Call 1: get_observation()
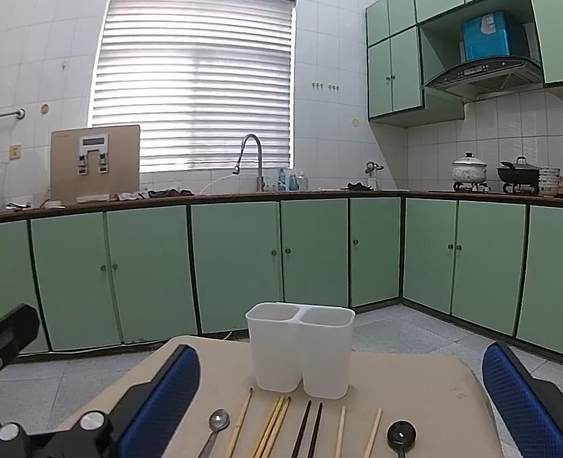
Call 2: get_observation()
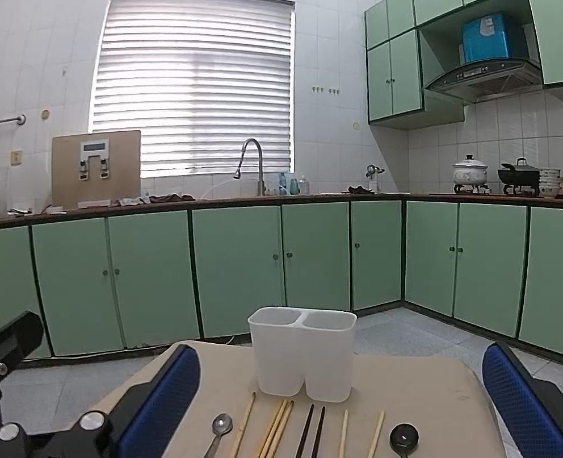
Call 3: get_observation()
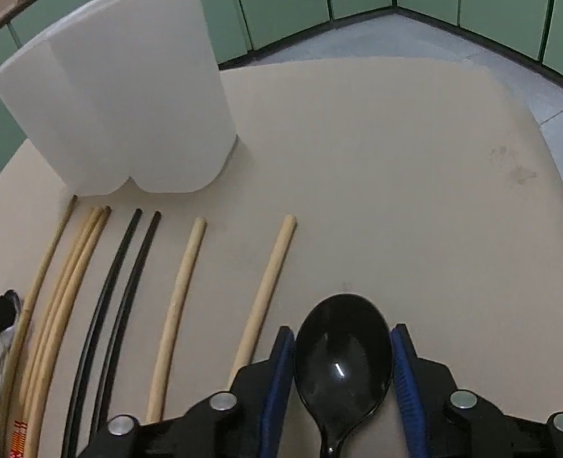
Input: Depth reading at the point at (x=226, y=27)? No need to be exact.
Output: 4 ft.
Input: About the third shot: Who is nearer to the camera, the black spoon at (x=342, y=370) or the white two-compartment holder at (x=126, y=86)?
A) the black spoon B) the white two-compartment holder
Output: A
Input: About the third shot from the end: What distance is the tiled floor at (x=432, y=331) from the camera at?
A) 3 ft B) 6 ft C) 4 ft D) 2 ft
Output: B
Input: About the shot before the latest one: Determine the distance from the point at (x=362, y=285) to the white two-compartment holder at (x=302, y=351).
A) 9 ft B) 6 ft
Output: B
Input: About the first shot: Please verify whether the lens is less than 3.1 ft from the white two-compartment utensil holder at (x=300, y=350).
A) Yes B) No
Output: A
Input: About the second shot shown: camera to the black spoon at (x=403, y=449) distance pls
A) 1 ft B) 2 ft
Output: A
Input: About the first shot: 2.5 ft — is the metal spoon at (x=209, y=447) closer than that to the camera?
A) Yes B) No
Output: A
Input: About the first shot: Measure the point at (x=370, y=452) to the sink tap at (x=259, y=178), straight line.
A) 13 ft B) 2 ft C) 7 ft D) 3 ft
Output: C
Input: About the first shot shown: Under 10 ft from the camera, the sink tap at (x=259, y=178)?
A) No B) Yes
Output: B
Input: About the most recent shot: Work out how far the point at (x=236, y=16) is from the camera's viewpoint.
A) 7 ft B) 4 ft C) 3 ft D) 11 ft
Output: B
